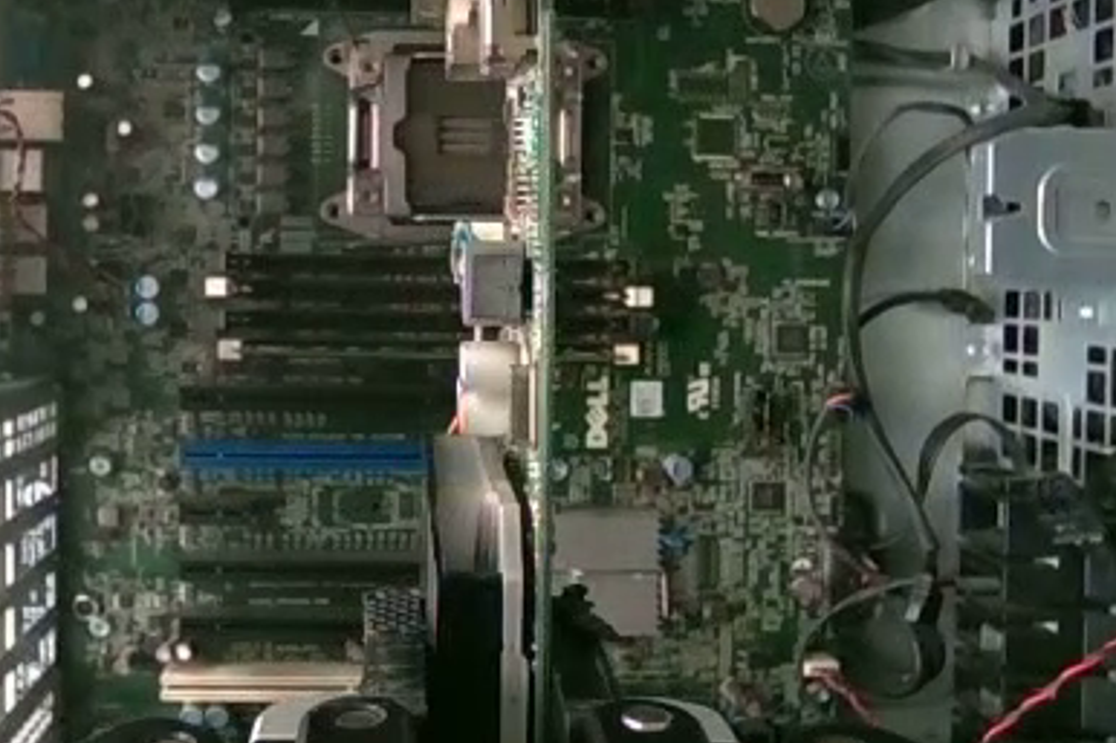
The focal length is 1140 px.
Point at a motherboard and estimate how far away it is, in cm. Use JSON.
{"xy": [270, 183], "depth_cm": 40.6}
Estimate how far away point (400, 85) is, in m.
0.41
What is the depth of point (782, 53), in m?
0.42
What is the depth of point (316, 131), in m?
0.41
